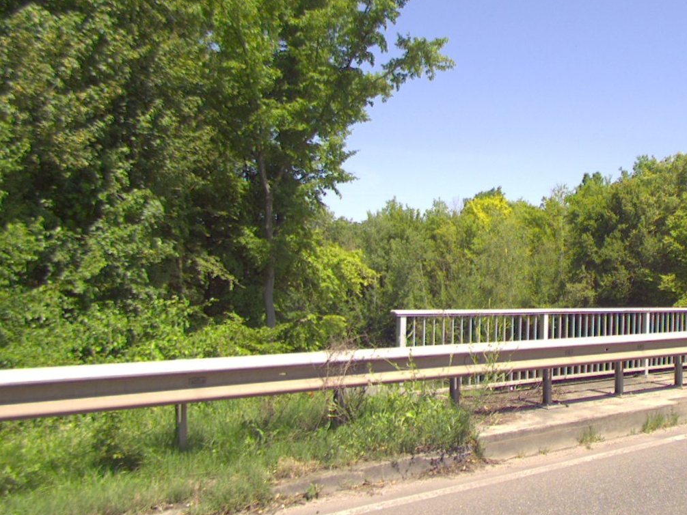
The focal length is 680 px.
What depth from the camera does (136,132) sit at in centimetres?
1013

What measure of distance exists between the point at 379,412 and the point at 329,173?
84.3 feet

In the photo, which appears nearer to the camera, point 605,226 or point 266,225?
point 266,225

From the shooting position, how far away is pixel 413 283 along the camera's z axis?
67716 mm

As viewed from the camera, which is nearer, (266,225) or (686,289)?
(266,225)

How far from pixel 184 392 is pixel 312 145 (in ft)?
39.3

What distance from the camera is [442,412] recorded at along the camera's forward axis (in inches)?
1548

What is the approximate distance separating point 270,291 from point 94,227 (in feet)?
31.0

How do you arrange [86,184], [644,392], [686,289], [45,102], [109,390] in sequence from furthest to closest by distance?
[686,289] → [86,184] → [45,102] → [644,392] → [109,390]

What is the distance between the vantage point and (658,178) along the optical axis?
1770 inches

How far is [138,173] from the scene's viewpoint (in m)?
10.5

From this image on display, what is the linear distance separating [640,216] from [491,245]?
10987 mm

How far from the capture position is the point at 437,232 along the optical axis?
2907 inches

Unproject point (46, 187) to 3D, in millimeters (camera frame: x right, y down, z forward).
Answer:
(-3992, -903, 10125)

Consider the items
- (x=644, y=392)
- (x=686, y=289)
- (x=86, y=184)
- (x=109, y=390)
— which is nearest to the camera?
(x=109, y=390)

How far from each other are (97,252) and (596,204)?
4476 centimetres

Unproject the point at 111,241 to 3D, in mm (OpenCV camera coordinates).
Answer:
(-2689, -171, 8562)

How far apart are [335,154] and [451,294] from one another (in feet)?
145

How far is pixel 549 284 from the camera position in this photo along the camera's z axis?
4734 cm

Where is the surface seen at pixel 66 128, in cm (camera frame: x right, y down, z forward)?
(-366, -165, 993)

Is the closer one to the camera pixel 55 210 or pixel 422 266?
pixel 55 210

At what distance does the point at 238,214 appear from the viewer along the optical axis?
16958mm

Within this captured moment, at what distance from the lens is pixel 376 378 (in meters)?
5.52
